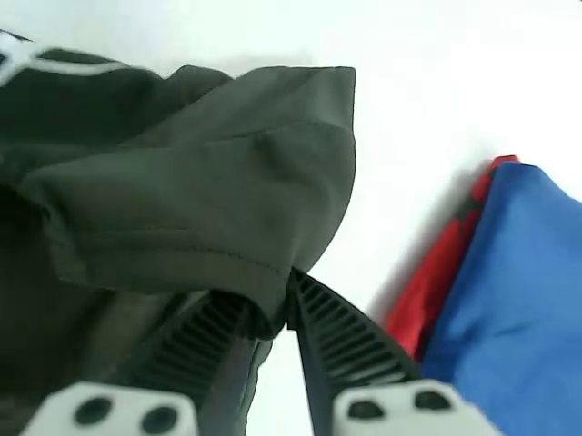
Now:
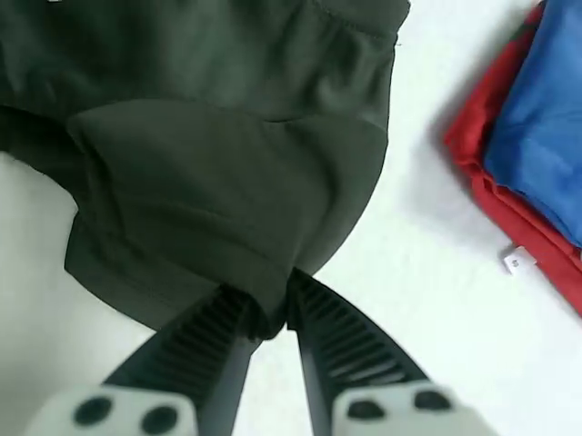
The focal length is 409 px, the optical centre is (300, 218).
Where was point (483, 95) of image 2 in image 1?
[422, 288]
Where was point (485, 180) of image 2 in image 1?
hidden
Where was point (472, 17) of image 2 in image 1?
[414, 188]
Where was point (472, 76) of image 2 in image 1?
[415, 253]
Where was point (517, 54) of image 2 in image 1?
[460, 239]
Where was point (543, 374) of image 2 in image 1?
out of view
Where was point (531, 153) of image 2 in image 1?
[467, 383]
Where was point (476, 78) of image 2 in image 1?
[420, 254]
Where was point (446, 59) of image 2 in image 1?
[386, 236]
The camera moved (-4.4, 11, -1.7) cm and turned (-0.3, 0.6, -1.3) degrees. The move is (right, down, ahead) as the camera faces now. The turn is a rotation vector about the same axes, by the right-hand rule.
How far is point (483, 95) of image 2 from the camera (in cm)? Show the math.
In image 1: (422, 288)
Lens distortion: small
With the camera's turn undone = (422, 288) rotated by (0.3, -0.6, 1.3) degrees = (416, 288)
Shift in y = 288 − 95 = 193 px
Pixels from centre = 288 − 218 = 70 px
Depth = (focal length × move down − pixels from centre × move ahead) / shift = (409 × 11 − 70 × (-1.7)) / 193 = (4499 − (-119)) / 193 = 4618 / 193 = 23.9 cm
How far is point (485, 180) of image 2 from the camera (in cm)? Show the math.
In image 1: hidden, so can't triangulate
Estimated depth ≈ 23.3 cm
